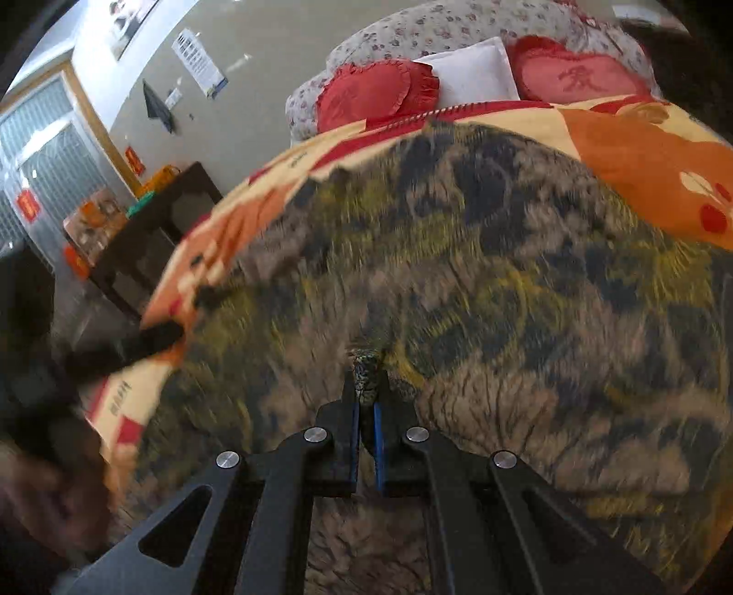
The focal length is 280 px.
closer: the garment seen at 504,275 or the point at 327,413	The point at 327,413.
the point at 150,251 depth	1676 millimeters.
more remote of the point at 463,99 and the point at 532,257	The point at 463,99.
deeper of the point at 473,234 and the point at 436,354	The point at 473,234.
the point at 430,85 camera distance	498 millimeters.
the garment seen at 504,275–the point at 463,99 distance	622 millimeters.
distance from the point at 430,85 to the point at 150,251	2176 millimeters.
